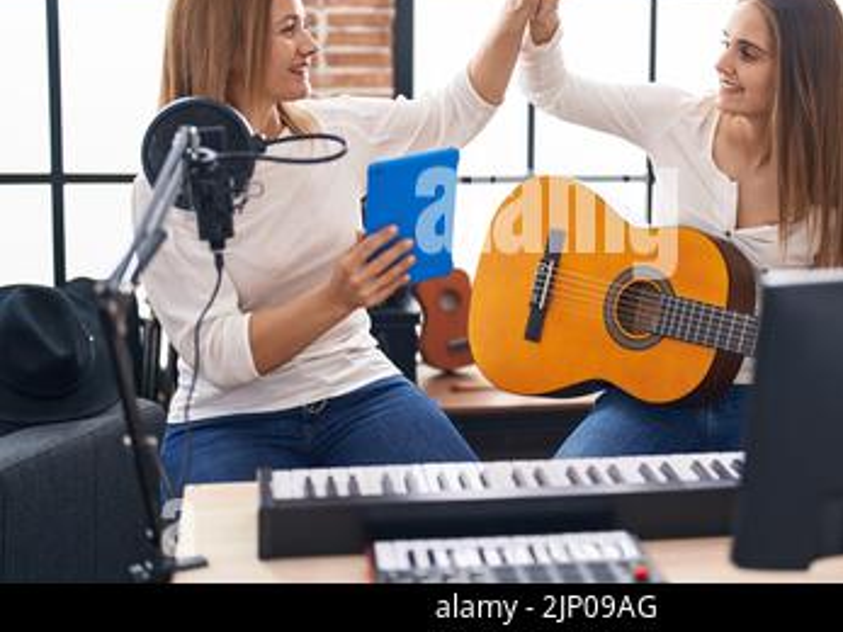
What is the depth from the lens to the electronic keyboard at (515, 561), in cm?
153.3
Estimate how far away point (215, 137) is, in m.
1.63
